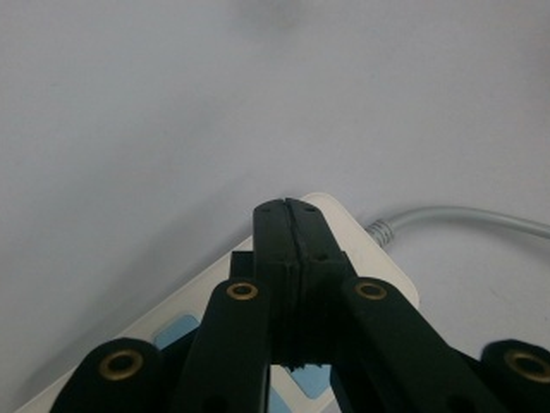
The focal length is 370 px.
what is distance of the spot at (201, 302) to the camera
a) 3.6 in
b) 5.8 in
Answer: b
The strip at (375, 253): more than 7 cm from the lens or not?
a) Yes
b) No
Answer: a
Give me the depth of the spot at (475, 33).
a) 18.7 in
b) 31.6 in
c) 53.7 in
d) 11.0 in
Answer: d
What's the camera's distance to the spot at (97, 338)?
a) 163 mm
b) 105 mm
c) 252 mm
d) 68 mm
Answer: a
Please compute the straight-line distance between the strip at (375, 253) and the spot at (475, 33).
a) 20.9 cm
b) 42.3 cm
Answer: a
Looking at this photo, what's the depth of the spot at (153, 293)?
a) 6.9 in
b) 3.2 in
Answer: a
